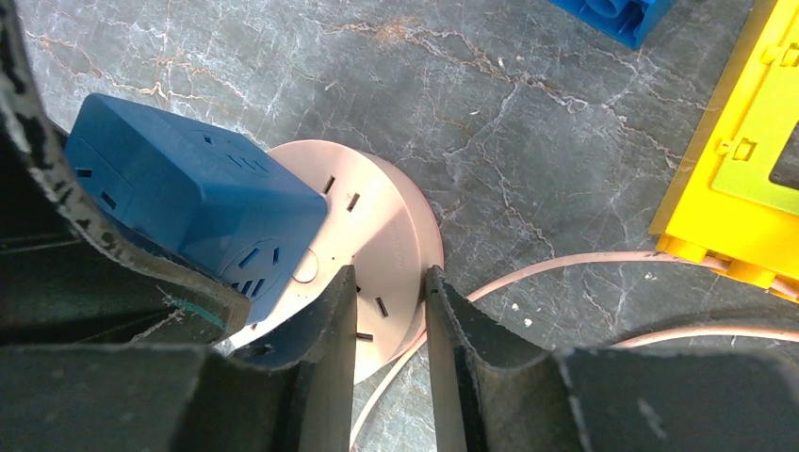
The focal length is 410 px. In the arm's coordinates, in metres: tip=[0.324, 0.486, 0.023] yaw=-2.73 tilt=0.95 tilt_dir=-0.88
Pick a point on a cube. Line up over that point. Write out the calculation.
Cube: at (188, 208)
Spot straight below the gripper: (393, 273)
Gap right in the picture ~ -0.033 m
Gap up in the picture ~ 0.022 m
Picture right, in the arm's axes = (cos(yaw), sin(yaw)) = (cos(-2.73), sin(-2.73)) = (-0.916, -0.400)
Picture up, in the arm's axes = (-sin(yaw), cos(yaw)) = (0.400, -0.916)
Move = gap right * picture right + gap up * picture up = -0.033 * (-0.916, -0.400) + 0.022 * (0.400, -0.916) = (0.039, -0.007) m
Goal = tip + move = (0.324, 0.486) + (0.039, -0.007) = (0.363, 0.479) m
Length of the move = sqrt(0.039**2 + (-0.007)**2) = 0.040 m
Lined up before moving (within 0.02 m)? 0.040 >= 0.02, so no
